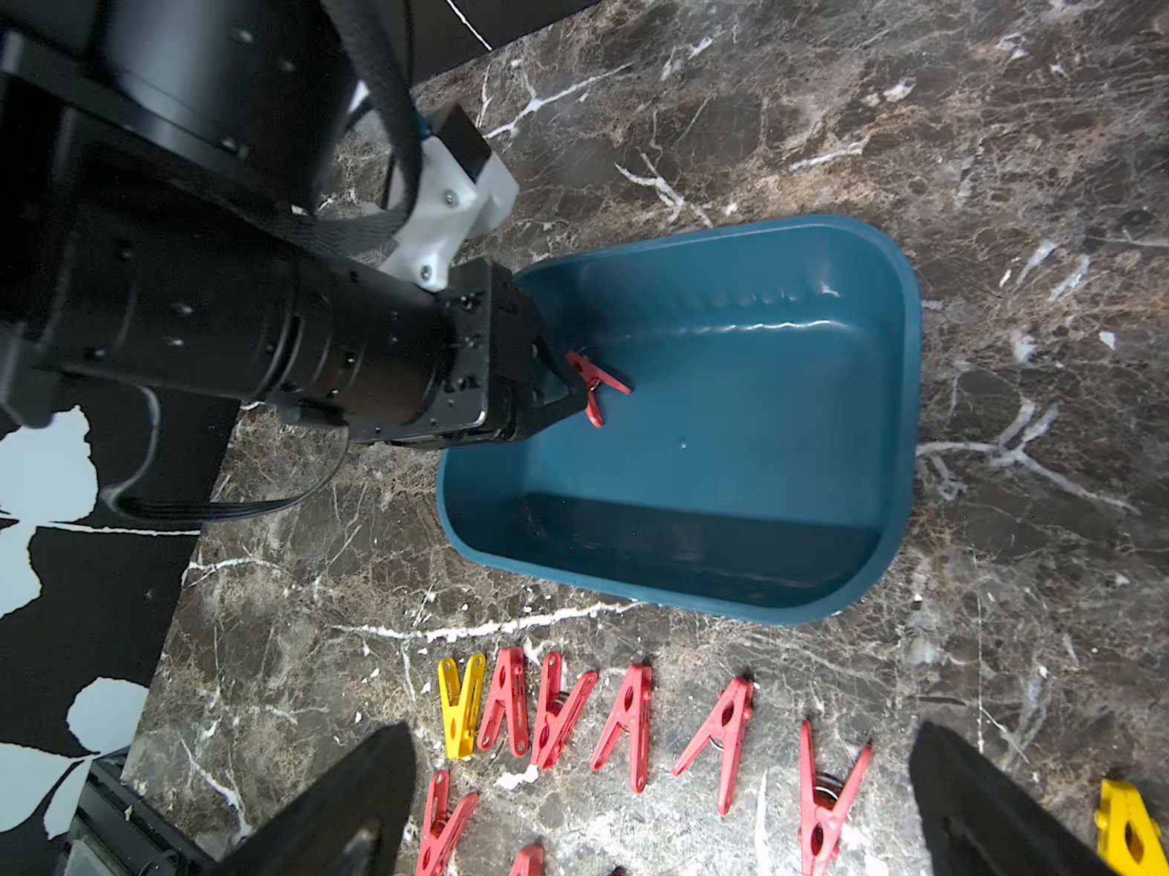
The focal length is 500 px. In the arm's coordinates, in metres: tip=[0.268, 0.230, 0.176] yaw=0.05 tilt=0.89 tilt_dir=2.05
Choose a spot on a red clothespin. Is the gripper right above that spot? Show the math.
Red clothespin: pixel (723, 728)
Where the gripper would land: (823, 683)
Error right in the image ≈ -0.045 m
Error up in the image ≈ -0.020 m
Image right, in the arm's axes = (cos(yaw), sin(yaw)) = (cos(0.05), sin(0.05)) = (0.999, 0.050)
Image up, in the arm's axes = (-sin(yaw), cos(yaw)) = (-0.050, 0.999)
Move = error right * image right + error up * image up = -0.045 * (0.999, 0.050) + (-0.020) * (-0.050, 0.999) = (-0.044, -0.022) m
Goal = tip + move = (0.268, 0.230) + (-0.044, -0.022) = (0.224, 0.208) m
Length of the move = sqrt((-0.044)^2 + (-0.022)^2) = 0.049 m
Lined up (within 0.02 m)? 0.049 >= 0.02, so no
